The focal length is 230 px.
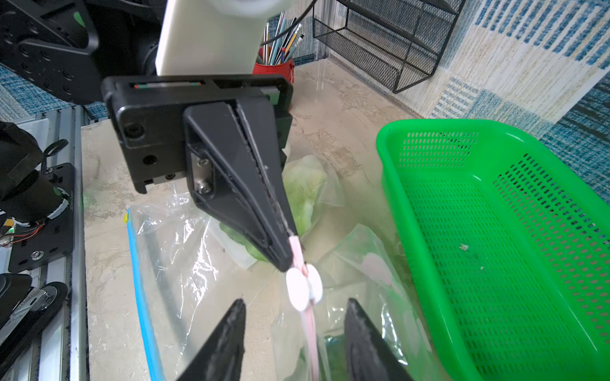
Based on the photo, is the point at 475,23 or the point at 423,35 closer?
the point at 475,23

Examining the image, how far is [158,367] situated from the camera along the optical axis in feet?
0.719

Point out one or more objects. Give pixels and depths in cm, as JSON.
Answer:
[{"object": "pink zip strip", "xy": [296, 249], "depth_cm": 10.4}, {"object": "white slider", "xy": [299, 292], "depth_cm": 9.6}]

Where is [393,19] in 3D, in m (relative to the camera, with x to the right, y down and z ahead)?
(0.219, -0.395, 0.565)

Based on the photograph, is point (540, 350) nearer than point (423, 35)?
Yes

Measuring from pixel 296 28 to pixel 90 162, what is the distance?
0.494m

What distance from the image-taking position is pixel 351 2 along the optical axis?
0.586m

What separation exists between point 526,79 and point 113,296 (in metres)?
0.741

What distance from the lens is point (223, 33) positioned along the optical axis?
0.114 m

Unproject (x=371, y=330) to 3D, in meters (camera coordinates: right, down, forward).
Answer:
(0.023, 0.045, 0.079)

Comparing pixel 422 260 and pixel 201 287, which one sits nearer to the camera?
pixel 422 260

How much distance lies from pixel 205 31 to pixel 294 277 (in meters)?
0.118

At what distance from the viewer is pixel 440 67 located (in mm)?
527

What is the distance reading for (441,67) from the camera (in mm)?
525

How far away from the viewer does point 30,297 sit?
258 mm

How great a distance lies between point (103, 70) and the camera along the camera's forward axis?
5.86 inches

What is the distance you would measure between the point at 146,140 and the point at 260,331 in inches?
10.32

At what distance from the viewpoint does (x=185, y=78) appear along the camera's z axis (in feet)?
0.388
